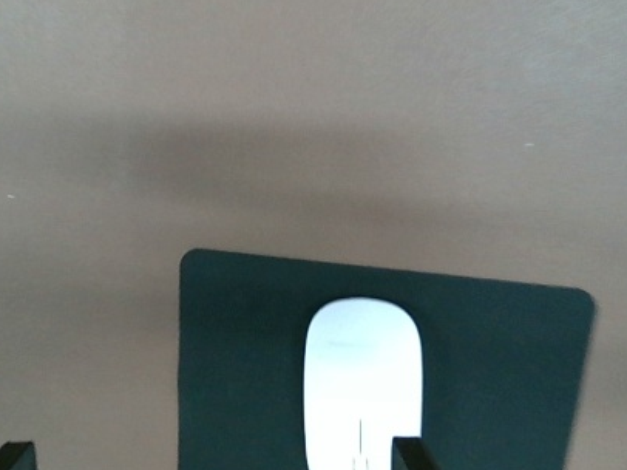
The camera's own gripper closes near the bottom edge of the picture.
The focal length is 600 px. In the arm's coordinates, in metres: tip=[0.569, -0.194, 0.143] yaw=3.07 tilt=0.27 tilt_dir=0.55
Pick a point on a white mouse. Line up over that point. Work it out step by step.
White mouse: pixel (362, 385)
Going straight down, the gripper lands at: (298, 273)
Offset right in the picture ≈ 0.035 m
Offset up in the picture ≈ -0.050 m
Picture right, in the arm's axes = (cos(yaw), sin(yaw)) = (cos(3.07), sin(3.07)) = (-0.997, 0.072)
Picture up, in the arm's axes = (-sin(yaw), cos(yaw)) = (-0.072, -0.997)
Move = offset right × picture right + offset up × picture up = 0.035 × (-0.997, 0.072) + (-0.050) × (-0.072, -0.997) = (-0.031, 0.052) m
Goal = tip + move = (0.569, -0.194) + (-0.031, 0.052) = (0.538, -0.142) m
Length of the move = √((-0.031)² + 0.052²) = 0.061 m
Lined up already (within 0.02 m)? 0.061 ≥ 0.02, so no
